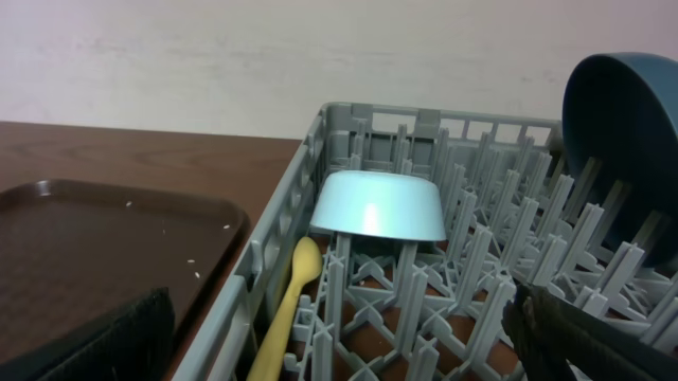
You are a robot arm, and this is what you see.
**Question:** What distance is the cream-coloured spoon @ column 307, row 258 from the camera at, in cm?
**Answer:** 30.2

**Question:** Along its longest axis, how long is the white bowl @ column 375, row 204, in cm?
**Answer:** 9.9

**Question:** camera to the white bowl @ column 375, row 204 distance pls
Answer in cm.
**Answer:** 25.4

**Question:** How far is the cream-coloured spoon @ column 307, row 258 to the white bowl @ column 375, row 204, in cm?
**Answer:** 8.7

